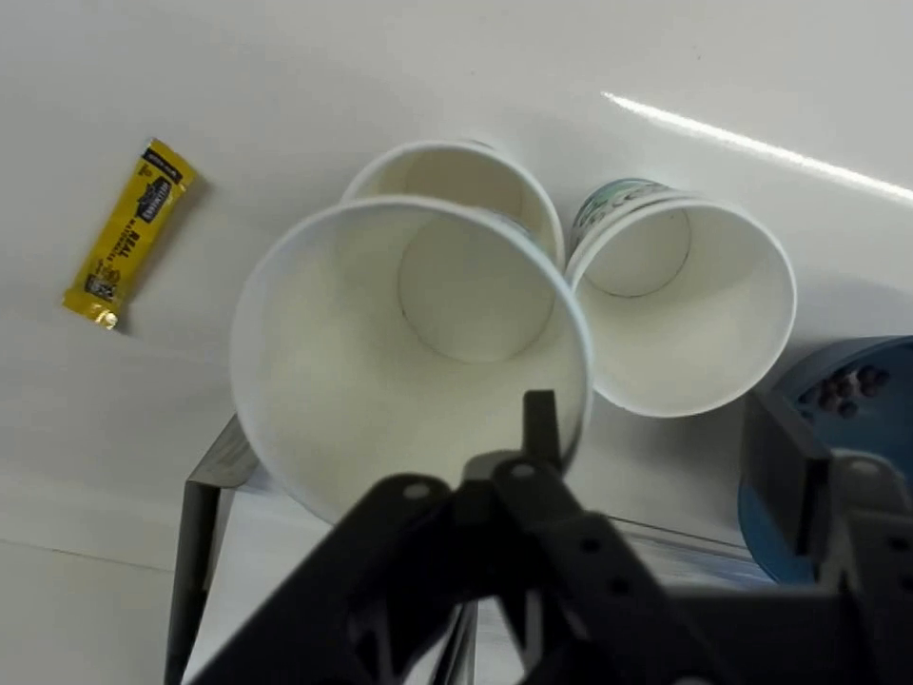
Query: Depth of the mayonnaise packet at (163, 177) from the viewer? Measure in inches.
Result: Roughly 13.8 inches
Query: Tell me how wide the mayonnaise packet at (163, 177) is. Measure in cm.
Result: Roughly 2.5 centimeters
